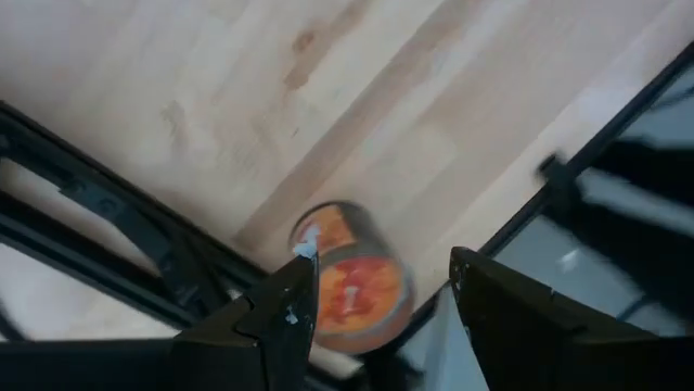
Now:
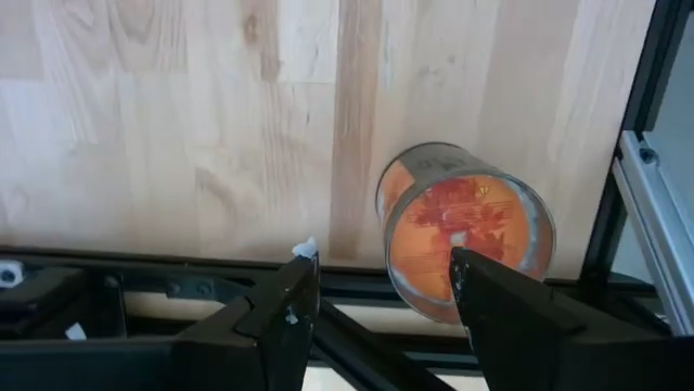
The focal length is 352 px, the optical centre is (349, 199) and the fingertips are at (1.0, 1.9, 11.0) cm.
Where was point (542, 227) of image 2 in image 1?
[402, 308]
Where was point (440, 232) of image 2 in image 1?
[344, 280]
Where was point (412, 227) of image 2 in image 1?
[332, 268]
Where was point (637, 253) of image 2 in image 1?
[423, 345]
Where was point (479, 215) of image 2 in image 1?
[372, 283]
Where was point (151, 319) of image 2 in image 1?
[8, 197]
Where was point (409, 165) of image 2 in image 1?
[349, 222]
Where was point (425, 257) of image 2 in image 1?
[327, 293]
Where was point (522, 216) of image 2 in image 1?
[395, 297]
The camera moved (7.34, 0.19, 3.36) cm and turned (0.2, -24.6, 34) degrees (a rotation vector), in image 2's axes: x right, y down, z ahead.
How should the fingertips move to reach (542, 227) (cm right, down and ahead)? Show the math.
In image 1: (402, 308)
Lens distortion: small
Without the rotation = (402, 308) rotated by (-0.2, 24.6, -34) degrees = (640, 224)
Parallax in x = 640 - 542 = 98 px
Pixels from centre = 640 - 349 = 291 px
Depth = (focal length × move right - pixels from centre × move ahead) / parallax = (352 × 7.34 - 291 × 3.36) / 98 = (2583.68 - 977.76) / 98 = 1605.92 / 98 = 16.4 cm
Right of the camera = (x - centre x) × depth / focal length = (542 - 349) × 16.4 / 352 = 9.0 cm
Down from the camera = (y - centre y) × depth / focal length = (227 - 199) × 16.4 / 352 = 1.3 cm
From the fingertips = (right, down, depth) - fingertips = (9.0, 1.3, 16.4) - (1.0, 1.9, 11.0) = (8.0, -0.6, 5.4) cm
Between the fingers? no
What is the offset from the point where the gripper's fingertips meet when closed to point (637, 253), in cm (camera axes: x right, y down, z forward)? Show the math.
In image 1: (423, 345)
Lens distortion: small
Without the rotation = (423, 345) rotated by (-0.2, 24.6, -34) degrees = (699, 250)
Parallax in x = 699 - 637 = 62 px
Pixels from centre = 699 - 349 = 350 px
Depth = (focal length × move right - pixels from centre × move ahead) / parallax = (352 × 7.34 - 350 × 3.36) / 62 = (2583.68 - 1176) / 62 = 1407.68 / 62 = 22.7 cm
Right of the camera ≈ 18.8 cm
Down from the camera ≈ 3.5 cm
From the fingertips = (right, down, depth) - fingertips = (18.8, 3.5, 22.7) - (1.0, 1.9, 11.0) = (17.8, 1.6, 11.7) cm
Between the fingers? no
